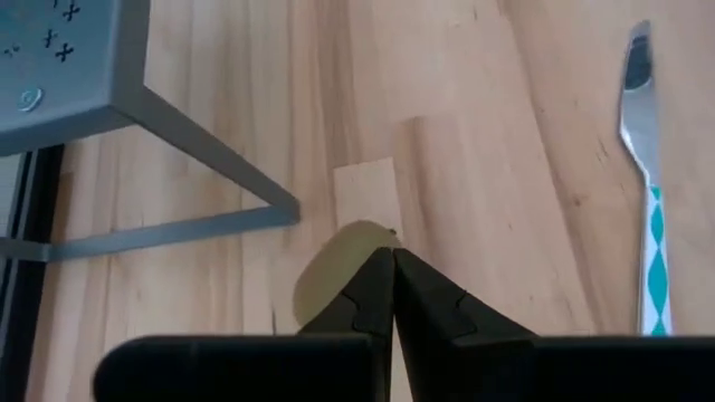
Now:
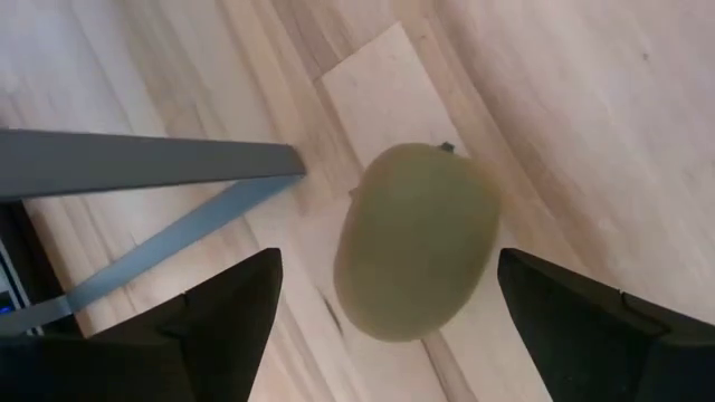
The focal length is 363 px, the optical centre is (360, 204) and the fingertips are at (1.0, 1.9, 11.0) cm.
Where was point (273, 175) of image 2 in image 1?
[278, 211]
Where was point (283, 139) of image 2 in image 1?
[293, 194]
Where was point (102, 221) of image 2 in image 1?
[123, 197]
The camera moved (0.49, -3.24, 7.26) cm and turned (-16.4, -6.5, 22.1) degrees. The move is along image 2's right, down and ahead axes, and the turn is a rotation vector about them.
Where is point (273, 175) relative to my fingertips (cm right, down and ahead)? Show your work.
Match in image 1: (278, 211)
Lens distortion: small
Corrected for the turn = (278, 211) rotated by (16.4, 6.5, -22.1) degrees = (307, 131)
Disparity in y = 131 - 175 = -44 px
Pixels from centre = 131 - 204 = -73 px
Depth = (focal length * move down - pixels from centre * move ahead) / disparity = (363 * (-3.24) - (-73) * 7.26) / (-44) = (-1176.12 - (-529.98)) / (-44) = -646.14 / (-44) = 14.7 cm
Right of the camera = (x - centre x) * depth / focal length = (273 - 360) * 14.7 / 363 = -3.5 cm
Down from the camera = (y - centre y) * depth / focal length = (175 - 204) * 14.7 / 363 = -1.2 cm
From the fingertips = (right, down, depth) - fingertips = (-3.5, -1.2, 14.7) - (1.0, 1.9, 11.0) = (-4.5, -3.1, 3.7) cm
Between the fingers? no
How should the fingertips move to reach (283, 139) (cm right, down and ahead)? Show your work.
Match in image 1: (293, 194)
Lens distortion: small
Corrected for the turn = (293, 194) rotated by (16.4, 6.5, -22.1) degrees = (313, 109)
Disparity in x = 313 - 283 = 30 px
Pixels from centre = 313 - 360 = -47 px
Depth = (focal length * move right - pixels from centre * move ahead) / disparity = (363 * 0.49 - (-47) * 7.26) / 30 = (177.87 - (-341.22)) / 30 = 519.09 / 30 = 17.3 cm
Right of the camera = (x - centre x) * depth / focal length = (283 - 360) * 17.3 / 363 = -3.7 cm
Down from the camera = (y - centre y) * depth / focal length = (139 - 204) * 17.3 / 363 = -3.1 cm
From the fingertips = (right, down, depth) - fingertips = (-3.7, -3.1, 17.3) - (1.0, 1.9, 11.0) = (-4.7, -5.0, 6.3) cm
Between the fingers? no
